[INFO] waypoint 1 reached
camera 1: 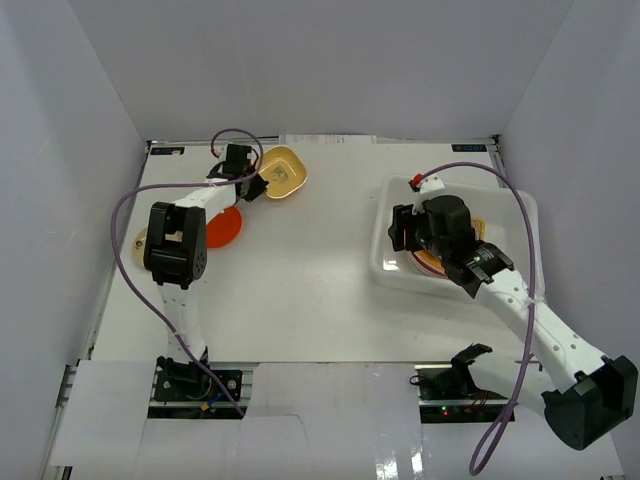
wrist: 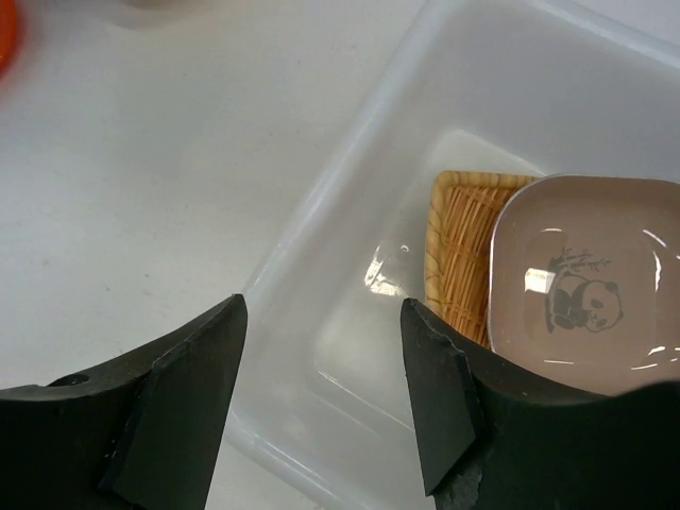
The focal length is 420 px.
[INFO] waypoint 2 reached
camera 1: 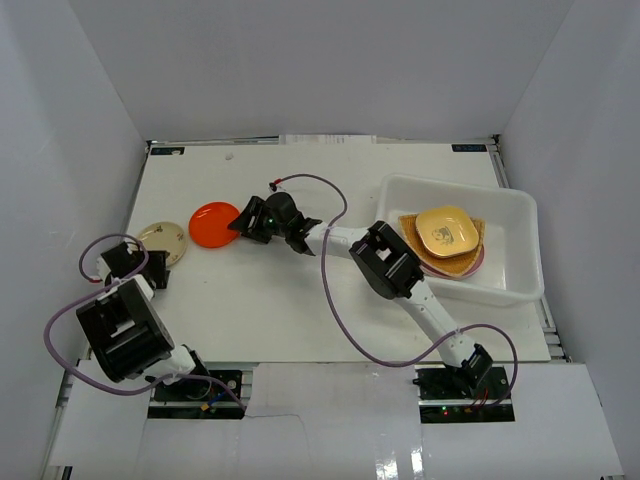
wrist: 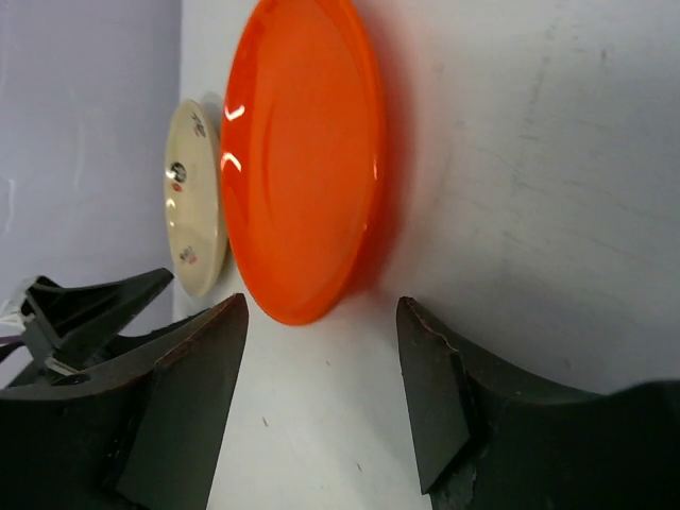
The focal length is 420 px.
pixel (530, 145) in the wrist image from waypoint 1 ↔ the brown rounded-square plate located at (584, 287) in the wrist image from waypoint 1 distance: 12 cm
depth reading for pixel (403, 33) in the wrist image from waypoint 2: 14 cm
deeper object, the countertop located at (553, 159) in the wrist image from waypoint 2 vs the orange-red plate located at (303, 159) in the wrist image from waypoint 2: the orange-red plate
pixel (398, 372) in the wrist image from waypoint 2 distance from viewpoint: 15 cm
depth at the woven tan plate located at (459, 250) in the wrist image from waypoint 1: 28 cm
